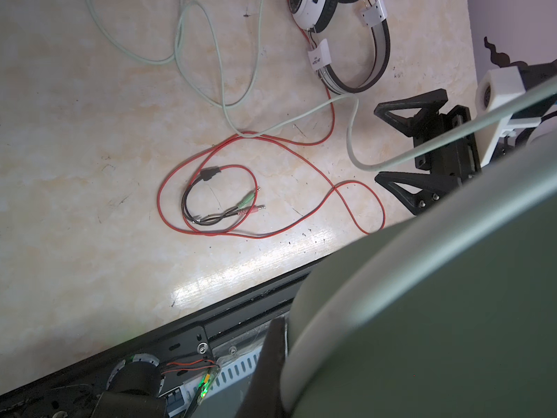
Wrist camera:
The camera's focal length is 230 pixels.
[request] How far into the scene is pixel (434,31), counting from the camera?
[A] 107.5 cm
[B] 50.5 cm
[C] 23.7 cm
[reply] [B]
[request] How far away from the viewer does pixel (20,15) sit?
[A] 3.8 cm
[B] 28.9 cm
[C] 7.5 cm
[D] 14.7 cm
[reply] [B]
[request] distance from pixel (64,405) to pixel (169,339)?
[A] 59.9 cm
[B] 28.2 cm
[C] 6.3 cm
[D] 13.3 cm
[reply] [D]
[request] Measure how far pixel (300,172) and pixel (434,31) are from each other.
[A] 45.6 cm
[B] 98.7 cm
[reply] [A]
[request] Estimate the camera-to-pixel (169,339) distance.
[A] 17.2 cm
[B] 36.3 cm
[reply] [B]
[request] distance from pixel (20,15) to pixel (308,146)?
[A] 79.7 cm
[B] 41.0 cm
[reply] [B]
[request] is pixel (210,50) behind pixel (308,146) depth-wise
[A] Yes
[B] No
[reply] [B]
